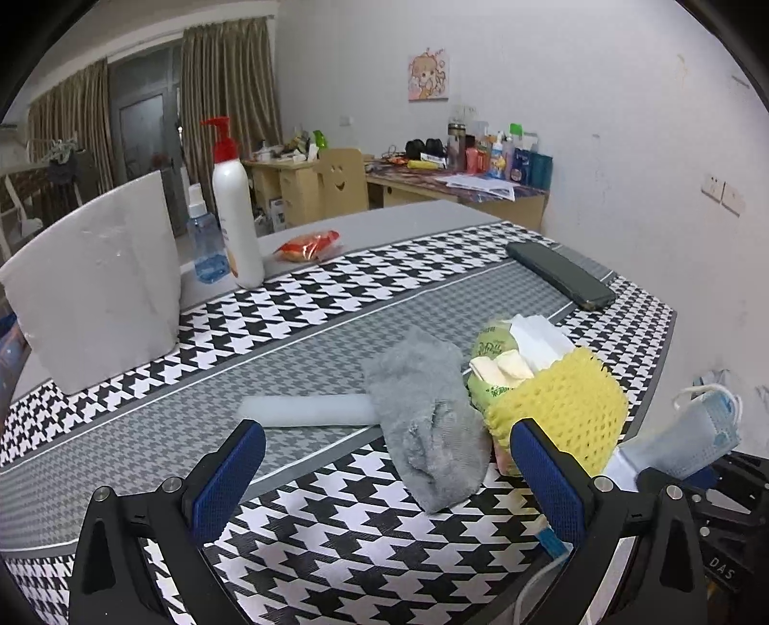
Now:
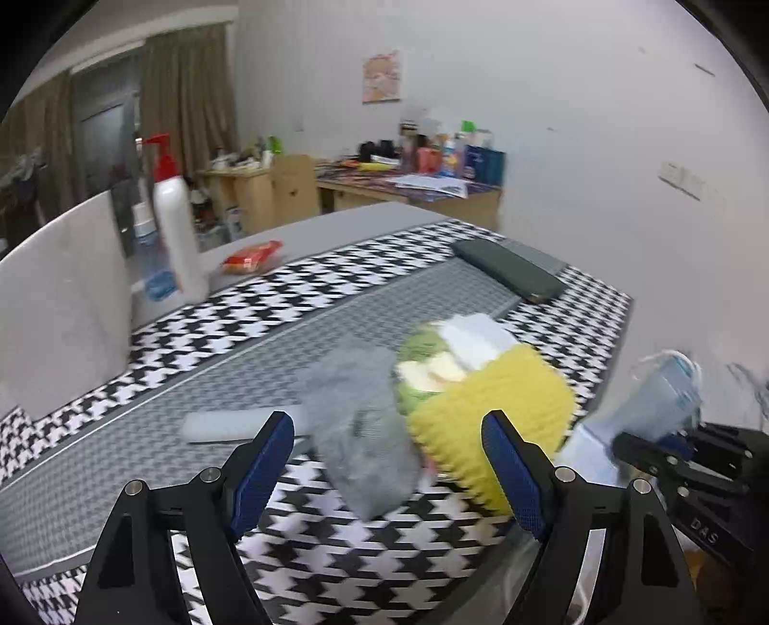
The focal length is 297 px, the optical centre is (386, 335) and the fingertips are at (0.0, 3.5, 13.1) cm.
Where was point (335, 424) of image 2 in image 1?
[405, 414]
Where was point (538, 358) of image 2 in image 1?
[595, 362]
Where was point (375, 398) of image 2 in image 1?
[444, 391]
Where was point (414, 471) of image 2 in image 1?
[482, 465]
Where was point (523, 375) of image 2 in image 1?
[583, 377]
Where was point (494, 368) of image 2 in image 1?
[558, 368]
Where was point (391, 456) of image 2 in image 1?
[463, 449]
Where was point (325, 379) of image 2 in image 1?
[392, 369]
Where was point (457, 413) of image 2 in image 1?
[530, 408]
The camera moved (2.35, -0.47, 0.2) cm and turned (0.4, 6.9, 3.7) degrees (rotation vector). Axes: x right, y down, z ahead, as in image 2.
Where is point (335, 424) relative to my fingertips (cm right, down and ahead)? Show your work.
Match in image 1: (405, 414)
Lens distortion: too large to triangulate
Depth by eye ≈ 16.4 cm
Right of the camera ≈ -3.0 cm
Down from the camera ≈ 5.1 cm
From the fingertips = (right, down, depth) - fingertips = (-3.0, 5.1, 16.4) - (0.0, 3.5, 13.1) = (-3.0, 1.6, 3.3) cm
Would closing now pinch that exact spot? no
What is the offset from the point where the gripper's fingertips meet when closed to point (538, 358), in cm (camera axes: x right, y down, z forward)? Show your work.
Match in image 1: (595, 362)
Lens distortion: too large to triangulate
Depth by eye ≈ 18.0 cm
Right of the camera ≈ 10.2 cm
Down from the camera ≈ 1.6 cm
From the fingertips = (right, down, depth) - fingertips = (10.2, 1.6, 18.0) - (0.0, 3.5, 13.1) = (10.2, -1.9, 4.9) cm
Would closing now pinch that exact spot? no
